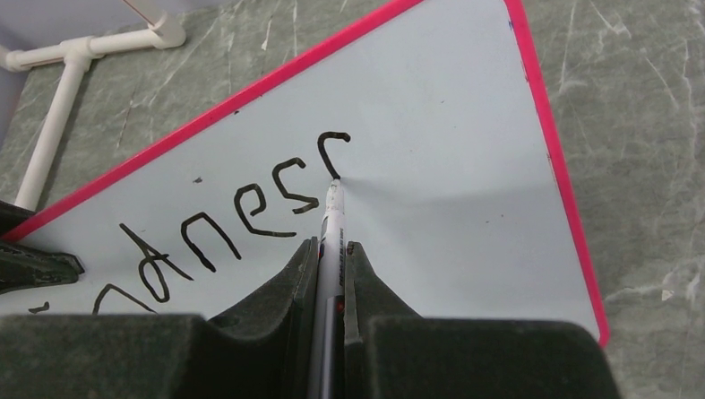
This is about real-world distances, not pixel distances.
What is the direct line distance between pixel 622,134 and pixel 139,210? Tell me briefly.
Just about 375 mm.
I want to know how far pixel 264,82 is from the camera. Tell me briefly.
Around 163 mm.
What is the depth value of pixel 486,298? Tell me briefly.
Around 233 mm.
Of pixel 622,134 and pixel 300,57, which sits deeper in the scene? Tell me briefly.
Pixel 622,134, by depth.
